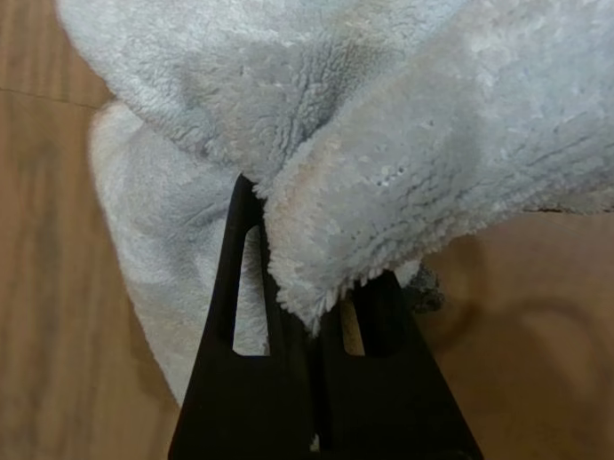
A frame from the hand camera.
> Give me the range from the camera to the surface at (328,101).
The range from the camera to the surface at (328,101) is 10.3 centimeters.
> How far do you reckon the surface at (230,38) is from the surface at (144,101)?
The surface at (230,38) and the surface at (144,101) sit about 2.5 centimeters from each other.
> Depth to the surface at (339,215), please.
The camera is separated from the surface at (339,215) by 8.7 centimeters.
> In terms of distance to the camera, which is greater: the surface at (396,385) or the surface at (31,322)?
In terms of distance to the camera, between the surface at (396,385) and the surface at (31,322) the larger belongs to the surface at (31,322).
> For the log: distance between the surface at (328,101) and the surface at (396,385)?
The vector from the surface at (328,101) to the surface at (396,385) has a length of 5.1 centimeters.
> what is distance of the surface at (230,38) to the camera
The scene depth at the surface at (230,38) is 10.2 centimeters.
